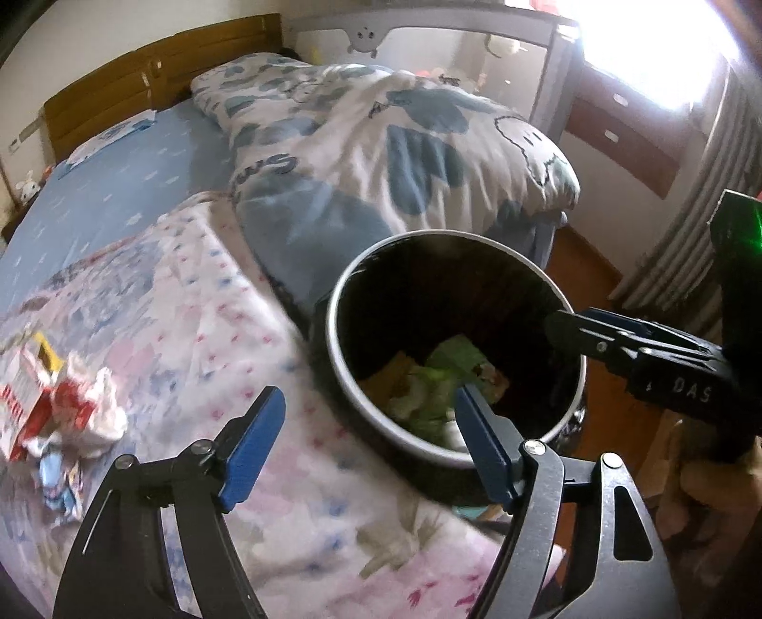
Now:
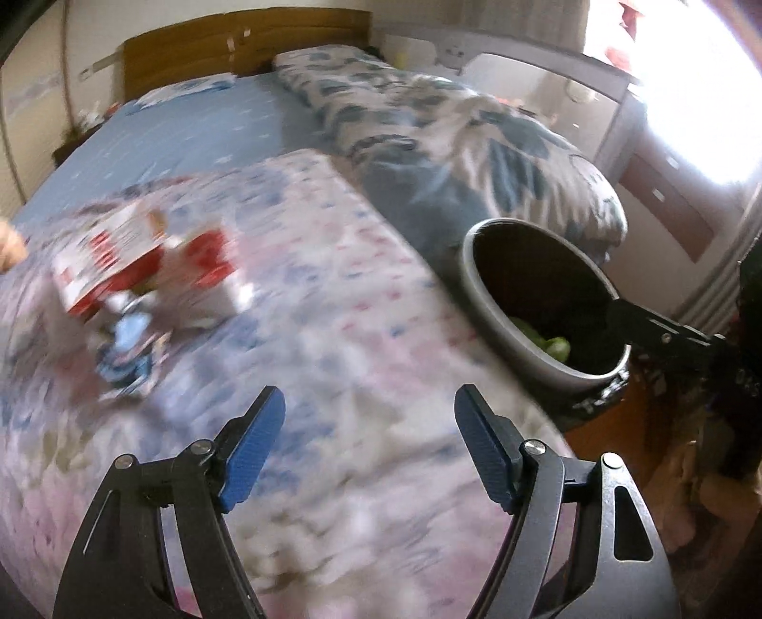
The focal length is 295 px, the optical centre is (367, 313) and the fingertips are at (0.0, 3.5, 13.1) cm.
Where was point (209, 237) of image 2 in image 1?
[65, 385]
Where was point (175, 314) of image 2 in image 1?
[76, 447]
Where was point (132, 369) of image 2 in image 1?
[61, 501]
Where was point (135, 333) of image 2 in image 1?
[54, 469]
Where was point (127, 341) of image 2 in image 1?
[52, 478]
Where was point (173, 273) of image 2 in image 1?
[60, 414]
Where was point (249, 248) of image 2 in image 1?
[123, 358]
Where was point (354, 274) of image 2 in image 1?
[208, 373]
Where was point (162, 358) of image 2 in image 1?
[80, 485]
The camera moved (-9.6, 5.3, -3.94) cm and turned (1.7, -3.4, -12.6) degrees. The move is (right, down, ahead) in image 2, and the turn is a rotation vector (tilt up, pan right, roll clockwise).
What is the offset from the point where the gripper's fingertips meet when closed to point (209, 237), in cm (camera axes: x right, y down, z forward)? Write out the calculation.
Same point in image 1: (65, 385)
Lens distortion: too large to triangulate
Estimated depth ≈ 15.5 cm
Right of the camera ≈ -9.5 cm
Down from the camera ≈ -4.6 cm
From the fingertips = (right, down, depth) - fingertips = (-9.5, -4.6, 15.5) - (0.0, 3.5, 13.1) = (-9.5, -8.1, 2.4) cm
Between the fingers? no
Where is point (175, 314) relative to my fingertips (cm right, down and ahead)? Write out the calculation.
Same point in image 1: (76, 447)
Lens distortion: too large to triangulate
Estimated depth ≈ 16.3 cm
Right of the camera ≈ -12.5 cm
Down from the camera ≈ 0.1 cm
From the fingertips = (right, down, depth) - fingertips = (-12.5, 0.1, 16.3) - (0.0, 3.5, 13.1) = (-12.5, -3.4, 3.2) cm
Between the fingers? no
